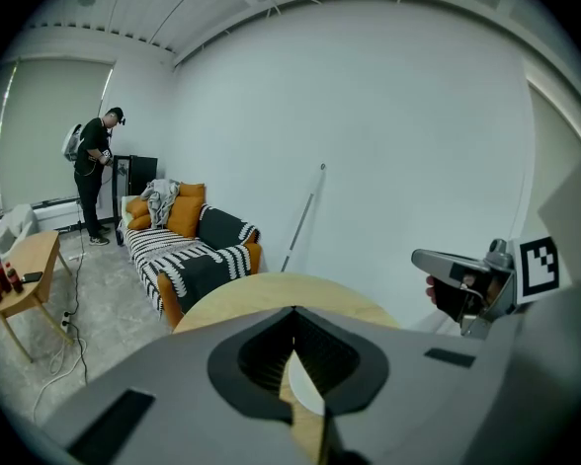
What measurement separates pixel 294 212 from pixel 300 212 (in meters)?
0.04

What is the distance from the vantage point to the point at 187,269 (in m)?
0.60

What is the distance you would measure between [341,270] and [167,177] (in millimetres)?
2438

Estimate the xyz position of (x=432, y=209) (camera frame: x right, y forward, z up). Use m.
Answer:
(0.680, 0.550, 0.113)

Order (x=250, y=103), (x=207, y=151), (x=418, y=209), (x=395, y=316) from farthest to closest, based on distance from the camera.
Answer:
1. (x=207, y=151)
2. (x=250, y=103)
3. (x=395, y=316)
4. (x=418, y=209)

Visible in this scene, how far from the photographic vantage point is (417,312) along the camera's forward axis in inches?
25.37

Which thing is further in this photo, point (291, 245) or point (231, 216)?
point (231, 216)

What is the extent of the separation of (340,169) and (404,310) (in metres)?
0.89

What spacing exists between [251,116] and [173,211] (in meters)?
1.07

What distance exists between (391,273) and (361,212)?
37.5 cm

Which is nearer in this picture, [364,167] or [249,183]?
[364,167]

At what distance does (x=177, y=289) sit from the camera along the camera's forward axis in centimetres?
54.4

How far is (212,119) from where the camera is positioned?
1102 mm

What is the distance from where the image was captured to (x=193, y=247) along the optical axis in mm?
1043

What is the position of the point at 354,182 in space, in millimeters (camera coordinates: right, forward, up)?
(325, 709, 260)

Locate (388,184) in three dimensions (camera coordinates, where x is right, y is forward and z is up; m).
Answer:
(0.478, 0.631, 0.239)

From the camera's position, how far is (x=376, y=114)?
1.885 feet

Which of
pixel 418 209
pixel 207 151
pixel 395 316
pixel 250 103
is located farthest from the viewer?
pixel 207 151

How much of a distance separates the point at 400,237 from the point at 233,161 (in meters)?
1.22

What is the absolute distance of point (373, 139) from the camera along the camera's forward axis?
0.62 metres

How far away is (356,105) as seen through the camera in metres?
0.61

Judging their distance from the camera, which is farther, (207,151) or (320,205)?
(207,151)

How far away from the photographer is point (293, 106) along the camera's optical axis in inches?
29.98
